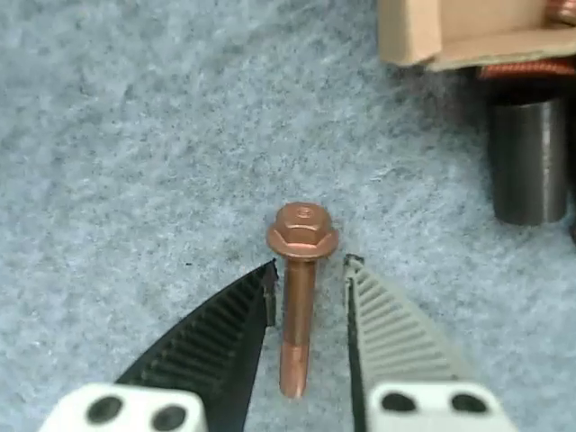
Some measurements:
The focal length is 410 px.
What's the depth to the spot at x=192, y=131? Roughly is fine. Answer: 5 in
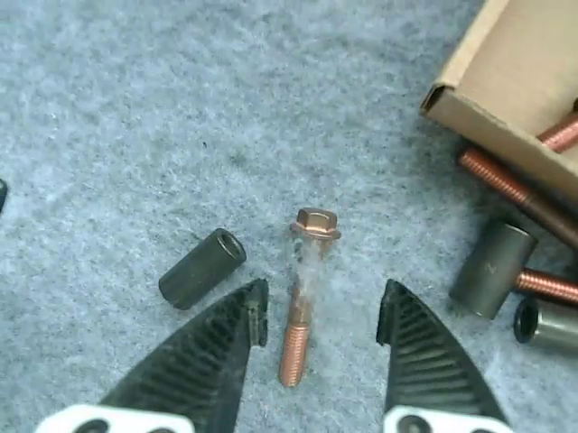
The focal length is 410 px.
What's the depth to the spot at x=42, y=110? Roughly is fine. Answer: 7 in
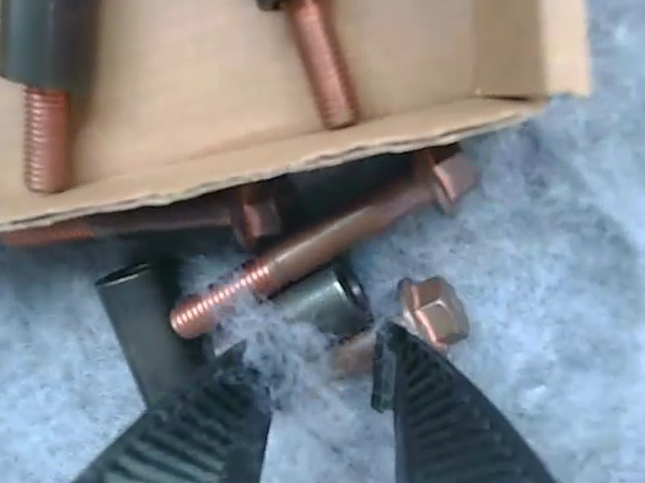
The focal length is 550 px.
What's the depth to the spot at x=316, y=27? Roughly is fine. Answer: 4 in
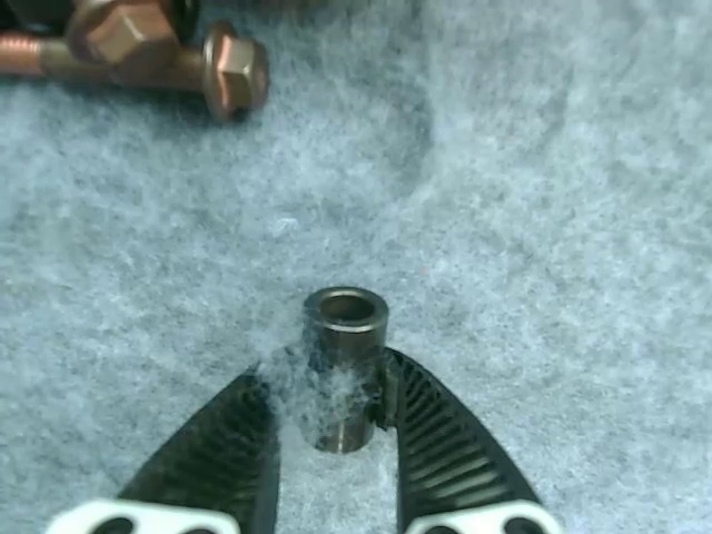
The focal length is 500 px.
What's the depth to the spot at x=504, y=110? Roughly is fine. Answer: 5 in
